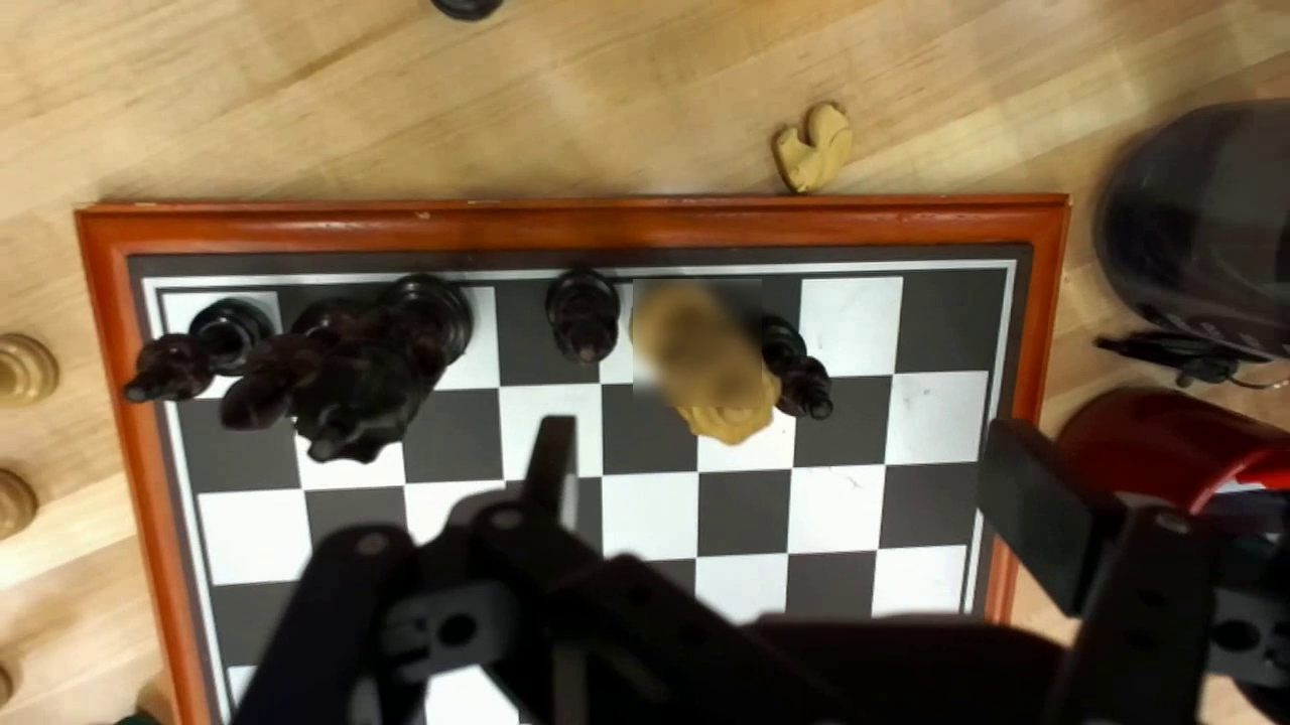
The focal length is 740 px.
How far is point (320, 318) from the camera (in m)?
0.271
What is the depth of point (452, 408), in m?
0.286
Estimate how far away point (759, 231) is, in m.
0.285
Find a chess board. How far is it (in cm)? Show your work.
Location: (812, 522)
Endpoints: (134, 486), (1035, 365)
Span in pixels = √((1035 - 134)² + (486 - 365)²) = 909 px
True span ≈ 36.5 cm
Depth = focal length · true span / span in pixels = 740 · 36.5 / 909 = 29.7 cm
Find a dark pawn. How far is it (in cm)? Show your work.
Location: (585, 305)
Endpoints: (547, 317), (618, 317)
Span in pixels = 618 - 547 = 71 px
True span ≈ 2.3 cm
Depth = focal length · true span / span in pixels = 740 · 2.3 / 71 = 24.0 cm
